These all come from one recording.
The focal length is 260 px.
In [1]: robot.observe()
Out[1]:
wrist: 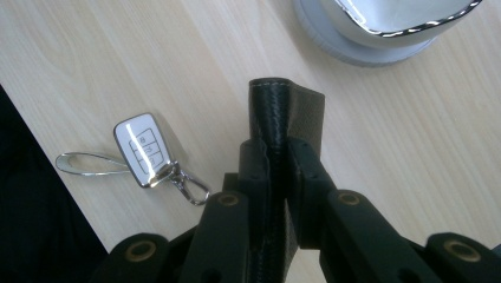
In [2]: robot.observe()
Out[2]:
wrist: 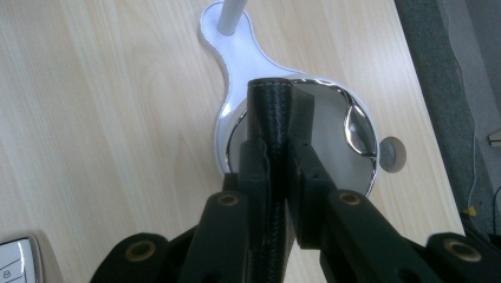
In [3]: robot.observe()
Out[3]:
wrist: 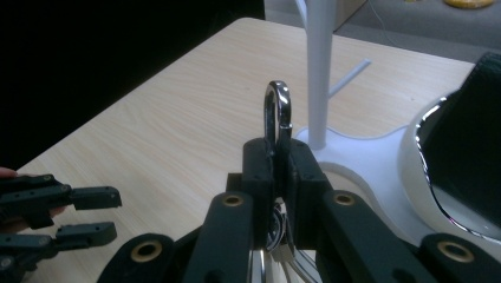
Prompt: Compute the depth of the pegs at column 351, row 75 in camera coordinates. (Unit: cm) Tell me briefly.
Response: Roughly 23.9 centimetres from the viewpoint.

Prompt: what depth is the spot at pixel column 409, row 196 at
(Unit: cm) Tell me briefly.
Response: It's roughly 21.1 centimetres from the lens.

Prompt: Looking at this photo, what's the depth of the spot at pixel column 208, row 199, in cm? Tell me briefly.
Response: It's roughly 29.3 centimetres from the lens.

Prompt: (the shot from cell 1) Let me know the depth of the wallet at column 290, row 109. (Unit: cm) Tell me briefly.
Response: The depth is 10.5 centimetres.

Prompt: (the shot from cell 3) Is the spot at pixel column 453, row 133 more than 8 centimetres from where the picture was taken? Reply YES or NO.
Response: YES

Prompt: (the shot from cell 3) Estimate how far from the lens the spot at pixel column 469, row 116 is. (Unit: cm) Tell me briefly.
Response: It's 18.5 centimetres away.

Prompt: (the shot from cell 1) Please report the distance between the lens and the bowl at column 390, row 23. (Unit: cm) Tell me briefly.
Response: The camera is 25.5 centimetres from the bowl at column 390, row 23.

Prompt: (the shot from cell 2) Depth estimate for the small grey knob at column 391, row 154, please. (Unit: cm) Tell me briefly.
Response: Its depth is about 34.7 centimetres.

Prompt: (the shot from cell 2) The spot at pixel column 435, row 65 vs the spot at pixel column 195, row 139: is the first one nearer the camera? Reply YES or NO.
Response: NO

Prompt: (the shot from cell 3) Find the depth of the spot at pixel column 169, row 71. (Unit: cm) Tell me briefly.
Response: The depth is 48.8 centimetres.

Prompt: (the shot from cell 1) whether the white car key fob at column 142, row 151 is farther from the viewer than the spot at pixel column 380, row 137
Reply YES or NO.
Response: NO

